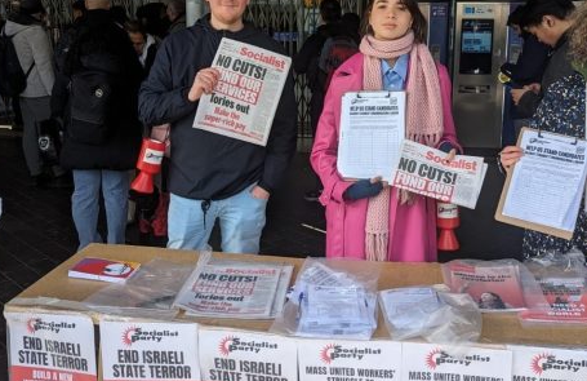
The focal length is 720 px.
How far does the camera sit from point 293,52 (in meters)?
9.47

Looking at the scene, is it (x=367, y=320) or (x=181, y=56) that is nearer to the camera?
(x=367, y=320)

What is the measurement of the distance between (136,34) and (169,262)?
13.0 feet

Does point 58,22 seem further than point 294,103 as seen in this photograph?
Yes

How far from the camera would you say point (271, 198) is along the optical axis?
6.71 m

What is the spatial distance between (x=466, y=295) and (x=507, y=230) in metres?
3.96

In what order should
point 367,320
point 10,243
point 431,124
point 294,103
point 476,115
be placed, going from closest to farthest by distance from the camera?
point 367,320, point 431,124, point 294,103, point 10,243, point 476,115

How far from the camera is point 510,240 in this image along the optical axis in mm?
5505

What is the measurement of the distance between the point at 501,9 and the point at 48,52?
17.3 ft

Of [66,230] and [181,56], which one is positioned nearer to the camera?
[181,56]

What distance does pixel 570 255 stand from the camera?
224cm

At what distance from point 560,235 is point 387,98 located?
2.49 feet

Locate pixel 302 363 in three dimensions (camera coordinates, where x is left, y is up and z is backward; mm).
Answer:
(-23, -436, -1819)

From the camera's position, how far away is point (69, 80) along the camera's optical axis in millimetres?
4204

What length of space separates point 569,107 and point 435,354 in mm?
1002

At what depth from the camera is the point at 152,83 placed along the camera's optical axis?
2.88 metres

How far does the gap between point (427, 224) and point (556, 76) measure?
102cm

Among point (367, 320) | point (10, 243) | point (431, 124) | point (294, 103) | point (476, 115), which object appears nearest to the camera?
point (367, 320)

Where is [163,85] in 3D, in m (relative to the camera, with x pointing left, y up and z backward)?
(0.51, 0.41, -2.88)

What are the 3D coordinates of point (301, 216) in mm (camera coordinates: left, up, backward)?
(-69, -221, -6192)

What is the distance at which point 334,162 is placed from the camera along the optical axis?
2678mm

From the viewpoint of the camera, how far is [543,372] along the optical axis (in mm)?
1730

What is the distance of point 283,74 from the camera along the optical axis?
2869 mm
